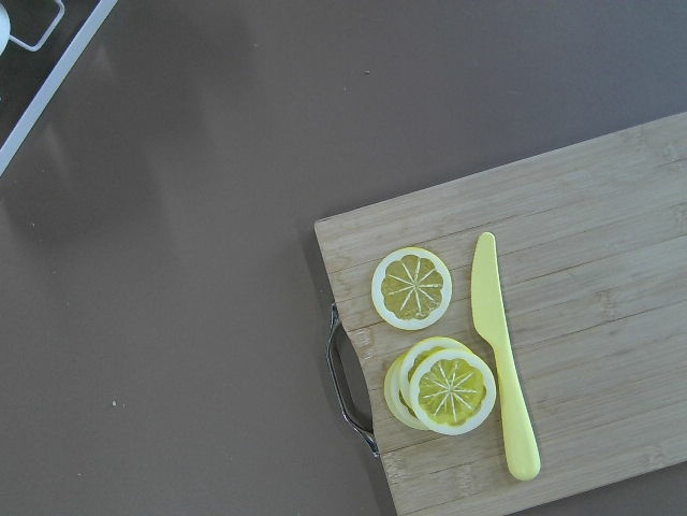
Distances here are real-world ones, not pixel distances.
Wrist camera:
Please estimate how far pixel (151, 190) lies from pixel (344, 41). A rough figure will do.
Somewhere around 19 centimeters.
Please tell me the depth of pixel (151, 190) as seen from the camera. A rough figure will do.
39 centimeters, roughly.
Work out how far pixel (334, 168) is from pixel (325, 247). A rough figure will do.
Roughly 6 centimeters in a straight line.
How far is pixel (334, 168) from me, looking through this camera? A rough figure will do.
Roughly 38 centimeters from the viewpoint.
